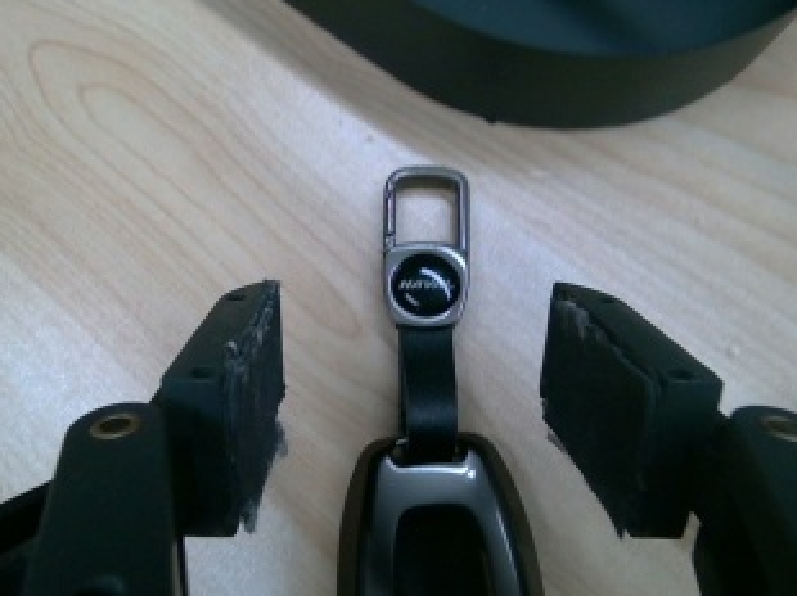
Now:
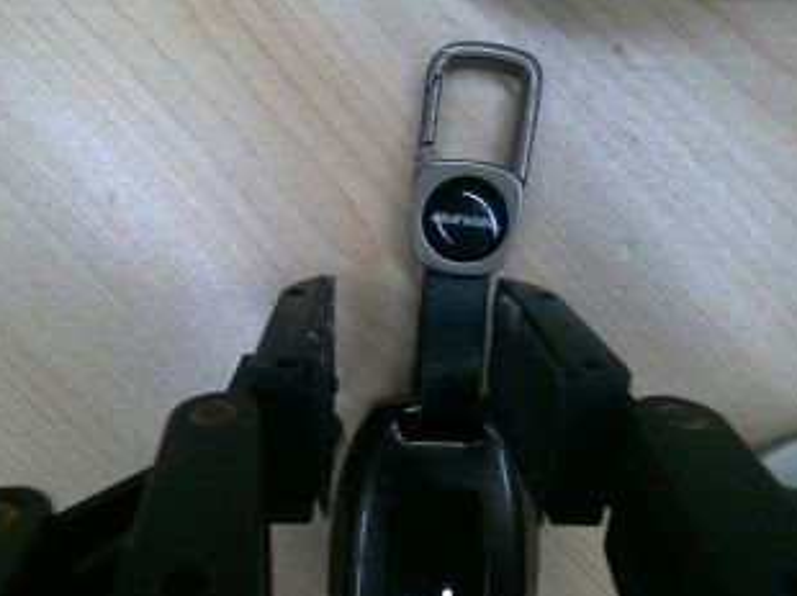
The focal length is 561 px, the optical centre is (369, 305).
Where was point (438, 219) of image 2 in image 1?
[404, 286]
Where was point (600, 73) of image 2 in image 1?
[510, 183]
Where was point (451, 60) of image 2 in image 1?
[400, 180]
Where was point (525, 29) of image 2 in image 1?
[450, 160]
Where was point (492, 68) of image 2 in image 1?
[430, 185]
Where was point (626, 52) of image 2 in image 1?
[525, 169]
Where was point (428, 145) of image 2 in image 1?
[390, 235]
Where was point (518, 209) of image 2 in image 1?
[466, 277]
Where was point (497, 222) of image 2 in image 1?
[449, 284]
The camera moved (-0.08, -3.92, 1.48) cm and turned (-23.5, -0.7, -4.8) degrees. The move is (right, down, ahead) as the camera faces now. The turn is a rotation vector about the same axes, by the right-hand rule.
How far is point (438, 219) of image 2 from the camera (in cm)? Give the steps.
Match in image 1: (404, 286)
Lens distortion: small
With the camera's turn undone = (404, 286) rotated by (23.5, 0.7, 4.8) degrees = (427, 42)
Parallax in y = 42 − 219 = -177 px
Pixels from centre = 42 − 305 = -263 px
Depth = (focal length × move down − pixels from centre × move ahead) / parallax = (561 × (-3.92) − (-263) × 1.48) / (-177) = (-2199.12 − (-389.24)) / (-177) = -1809.88 / (-177) = 10.2 cm
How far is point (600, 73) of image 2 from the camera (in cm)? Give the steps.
Match in image 1: (510, 183)
Lens distortion: small
With the camera's turn undone = (510, 183) rotated by (23.5, 0.7, 4.8) degrees = (569, -83)
Parallax in y = -83 − 73 = -156 px
Pixels from centre = -83 − 305 = -388 px
Depth = (focal length × move down − pixels from centre × move ahead) / parallax = (561 × (-3.92) − (-388) × 1.48) / (-156) = (-2199.12 − (-574.24)) / (-156) = -1624.88 / (-156) = 10.4 cm
